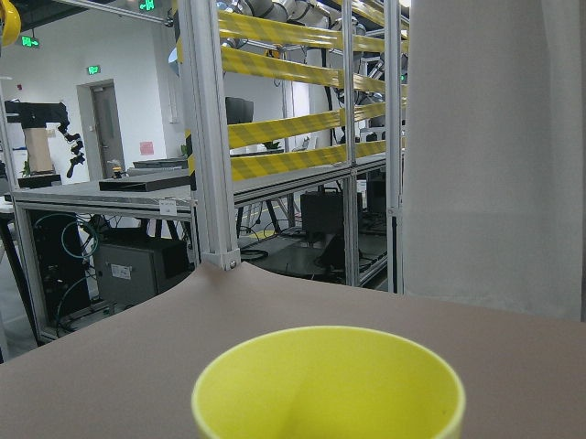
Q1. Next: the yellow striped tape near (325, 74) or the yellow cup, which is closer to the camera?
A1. the yellow cup

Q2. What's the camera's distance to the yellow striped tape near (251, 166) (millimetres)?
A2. 1580 millimeters

